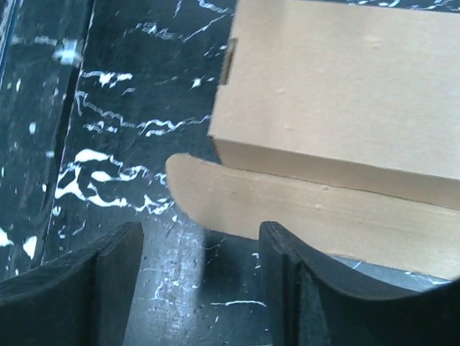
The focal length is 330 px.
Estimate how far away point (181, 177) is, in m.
0.236
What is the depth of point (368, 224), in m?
0.215
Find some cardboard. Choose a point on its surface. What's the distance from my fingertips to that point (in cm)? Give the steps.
Where the fingertips would meet: at (197, 228), depth: about 14.9 cm
Cardboard: at (342, 95), depth: about 17.7 cm
Ahead = object depth - fingertip depth = 17.7 - 14.9 = 2.8 cm
Right of the fingertips: about 7.7 cm
Down from the fingertips: about -6.8 cm
Total distance = sqrt(ahead^2 + right^2 + down^2) = sqrt(2.8^2 + 7.7^2 + (-6.8)^2) = 10.6 cm
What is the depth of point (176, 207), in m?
0.234
